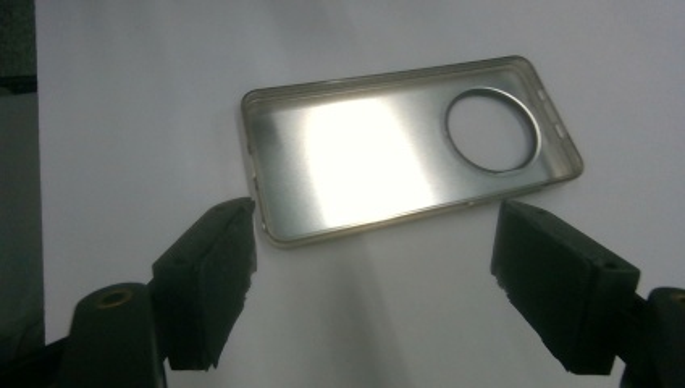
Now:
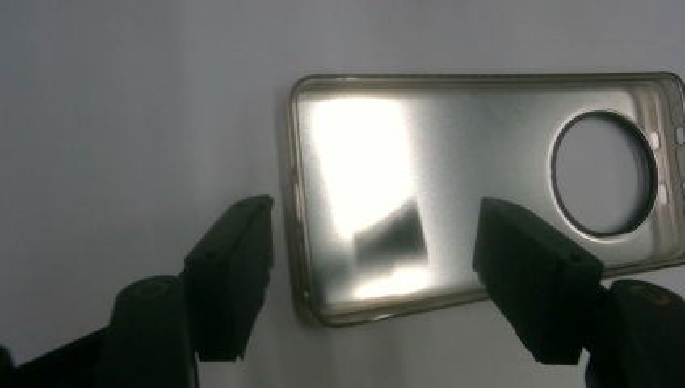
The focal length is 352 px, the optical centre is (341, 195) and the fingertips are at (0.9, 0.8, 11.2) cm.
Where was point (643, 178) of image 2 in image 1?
[525, 129]
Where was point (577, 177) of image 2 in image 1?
[469, 135]
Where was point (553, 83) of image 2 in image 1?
[432, 74]
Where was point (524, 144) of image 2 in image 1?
[419, 120]
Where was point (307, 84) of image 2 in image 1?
[252, 97]
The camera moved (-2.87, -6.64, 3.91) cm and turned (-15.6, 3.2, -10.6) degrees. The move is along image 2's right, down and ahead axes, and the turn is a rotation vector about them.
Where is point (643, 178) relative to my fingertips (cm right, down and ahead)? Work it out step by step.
Same point in image 1: (525, 129)
Lens distortion: small
Without the rotation = (525, 129) rotated by (15.6, -3.2, 10.6) degrees = (532, 63)
Parallax in y = 63 - 178 = -115 px
Pixels from centre = 63 - 195 = -132 px
Depth = (focal length * move down - pixels from centre * move ahead) / parallax = (352 * (-6.64) - (-132) * 3.91) / (-115) = (-2337.28 - (-516.12)) / (-115) = -1821.16 / (-115) = 15.8 cm
Right of the camera = (x - centre x) * depth / focal length = (643 - 341) * 15.8 / 352 = 13.6 cm
Down from the camera = (y - centre y) * depth / focal length = (178 - 195) * 15.8 / 352 = -0.8 cm
Offset = (right, down, depth) - fingertips = (13.6, -0.8, 15.8) - (0.9, 0.8, 11.2) = (12.7, -1.6, 4.6) cm
Would the fingertips close on that exact spot? no
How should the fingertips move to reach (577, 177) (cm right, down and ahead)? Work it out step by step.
Same point in image 1: (469, 135)
Lens distortion: small
Without the rotation = (469, 135) rotated by (15.6, -3.2, 10.6) degrees = (475, 57)
Parallax in y = 57 - 177 = -120 px
Pixels from centre = 57 - 195 = -138 px
Depth = (focal length * move down - pixels from centre * move ahead) / parallax = (352 * (-6.64) - (-138) * 3.91) / (-120) = (-2337.28 - (-539.58)) / (-120) = -1797.7 / (-120) = 15.0 cm
Right of the camera = (x - centre x) * depth / focal length = (577 - 341) * 15.0 / 352 = 10.1 cm
Down from the camera = (y - centre y) * depth / focal length = (177 - 195) * 15.0 / 352 = -0.8 cm
Offset = (right, down, depth) - fingertips = (10.1, -0.8, 15.0) - (0.9, 0.8, 11.2) = (9.2, -1.6, 3.8) cm
Would the fingertips close on that exact spot? no
